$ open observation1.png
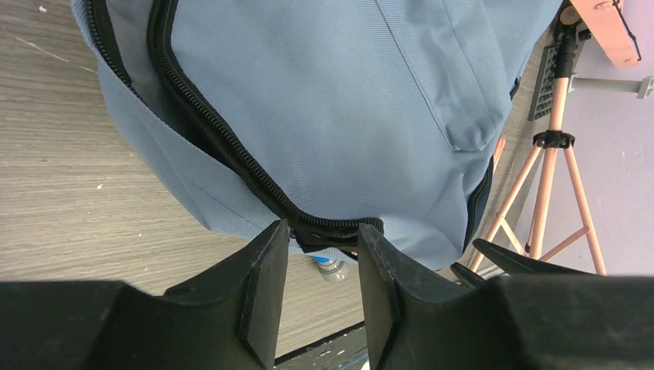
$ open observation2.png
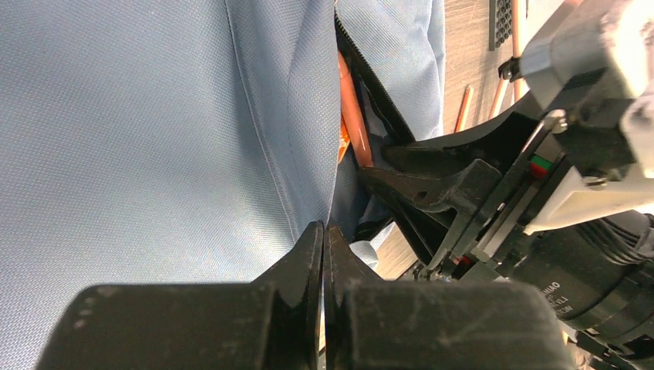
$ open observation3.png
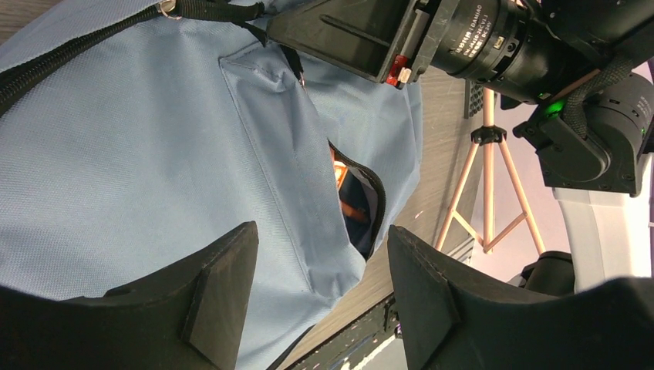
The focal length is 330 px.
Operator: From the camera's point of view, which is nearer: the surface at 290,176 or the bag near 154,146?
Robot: The bag near 154,146.
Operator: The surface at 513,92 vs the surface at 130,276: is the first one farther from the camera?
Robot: Yes.
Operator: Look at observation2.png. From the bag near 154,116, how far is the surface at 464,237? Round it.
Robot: 15 cm.
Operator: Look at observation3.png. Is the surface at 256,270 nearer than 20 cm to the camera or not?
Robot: No.
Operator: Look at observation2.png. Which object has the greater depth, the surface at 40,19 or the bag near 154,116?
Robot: The bag near 154,116.
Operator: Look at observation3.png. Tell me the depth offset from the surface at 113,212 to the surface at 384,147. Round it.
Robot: 14 cm.
